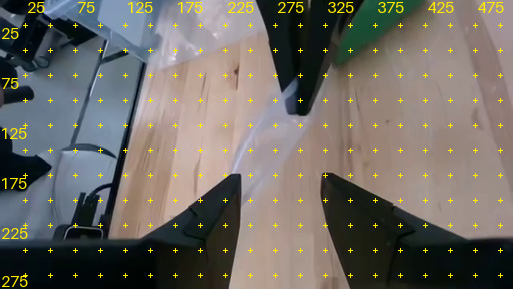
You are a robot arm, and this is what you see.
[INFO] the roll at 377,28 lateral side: right
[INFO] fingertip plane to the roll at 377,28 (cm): 16.0
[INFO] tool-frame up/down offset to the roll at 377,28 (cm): up 7.1
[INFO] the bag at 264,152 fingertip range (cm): 15.7
